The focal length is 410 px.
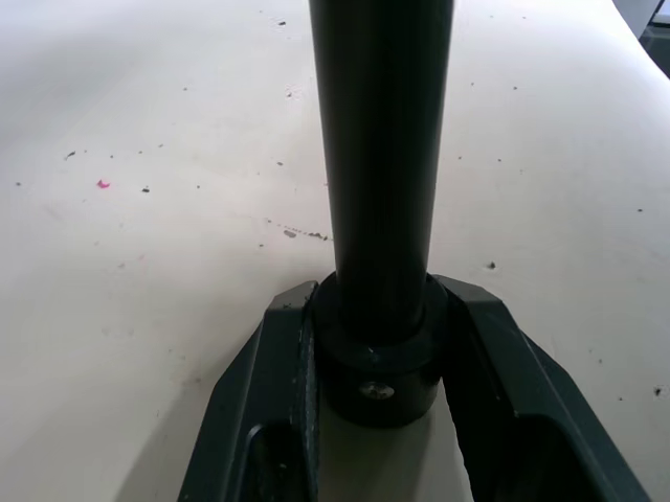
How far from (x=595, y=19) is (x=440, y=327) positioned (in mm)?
336

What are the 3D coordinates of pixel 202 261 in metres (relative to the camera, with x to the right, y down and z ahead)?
(-0.040, 0.005, 0.125)

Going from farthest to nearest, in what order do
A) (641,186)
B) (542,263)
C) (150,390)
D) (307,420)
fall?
(641,186) → (542,263) → (150,390) → (307,420)

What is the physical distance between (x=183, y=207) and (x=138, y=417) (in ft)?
0.240

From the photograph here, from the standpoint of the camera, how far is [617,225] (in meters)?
0.144

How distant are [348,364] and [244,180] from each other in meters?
0.101

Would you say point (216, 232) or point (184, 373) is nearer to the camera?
point (184, 373)

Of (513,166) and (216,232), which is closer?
(216,232)

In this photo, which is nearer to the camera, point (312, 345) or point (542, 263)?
point (312, 345)

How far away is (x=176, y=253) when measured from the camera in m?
0.127

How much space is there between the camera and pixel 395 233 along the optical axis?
6.4cm

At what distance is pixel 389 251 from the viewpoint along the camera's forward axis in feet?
0.214

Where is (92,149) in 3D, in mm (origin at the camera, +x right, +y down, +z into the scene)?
(-100, -40, 168)

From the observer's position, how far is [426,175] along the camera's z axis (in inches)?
2.40

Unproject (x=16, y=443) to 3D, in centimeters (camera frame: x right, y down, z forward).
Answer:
(-6.9, 4.3, 8.8)

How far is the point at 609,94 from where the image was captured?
0.218 m

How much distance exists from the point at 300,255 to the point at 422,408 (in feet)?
0.191

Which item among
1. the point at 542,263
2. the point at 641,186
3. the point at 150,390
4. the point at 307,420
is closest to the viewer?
the point at 307,420

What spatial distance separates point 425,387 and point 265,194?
0.094 metres

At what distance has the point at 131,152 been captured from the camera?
167 millimetres

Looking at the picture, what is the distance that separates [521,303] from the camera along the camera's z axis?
0.118 meters

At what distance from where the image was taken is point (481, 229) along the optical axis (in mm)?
140
